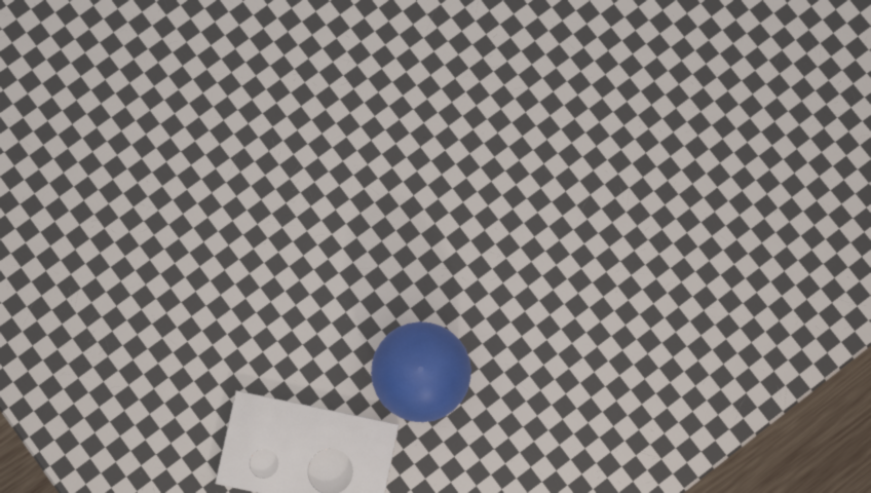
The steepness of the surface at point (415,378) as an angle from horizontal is 11 deg.
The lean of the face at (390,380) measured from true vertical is 51 deg.
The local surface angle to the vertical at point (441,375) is 66 deg.
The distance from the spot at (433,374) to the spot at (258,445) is 13.8 cm.
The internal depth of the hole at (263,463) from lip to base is 0.5 cm.
